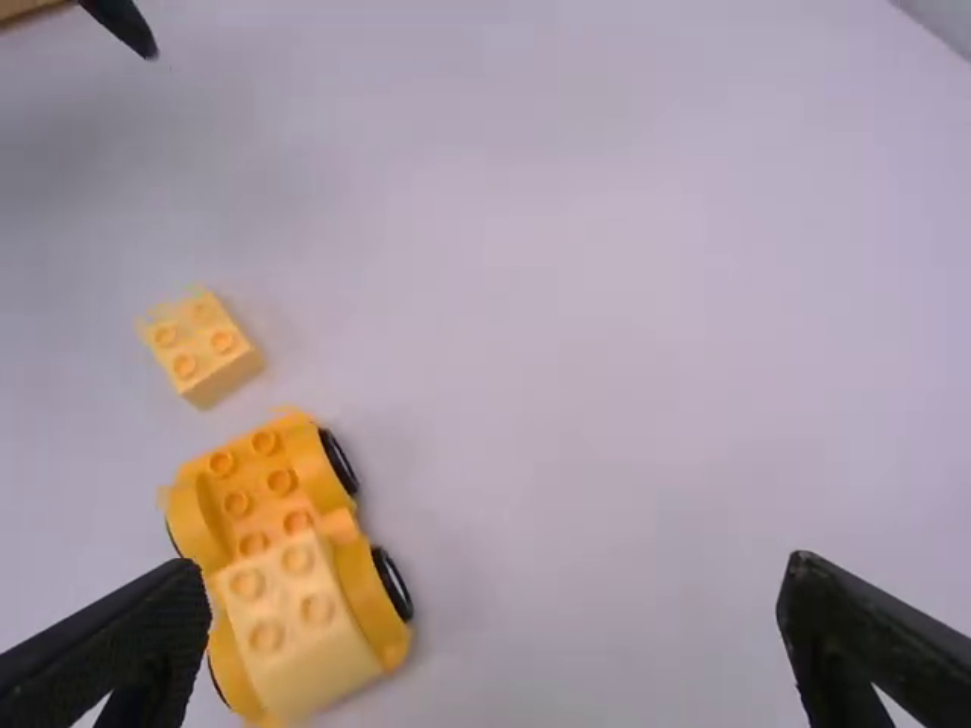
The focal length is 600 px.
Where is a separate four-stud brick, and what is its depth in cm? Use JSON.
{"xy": [201, 346], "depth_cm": 23.0}
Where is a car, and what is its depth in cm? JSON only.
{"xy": [251, 501], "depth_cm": 20.3}
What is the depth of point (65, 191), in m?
0.29
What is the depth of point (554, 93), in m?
0.31
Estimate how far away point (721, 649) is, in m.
0.20
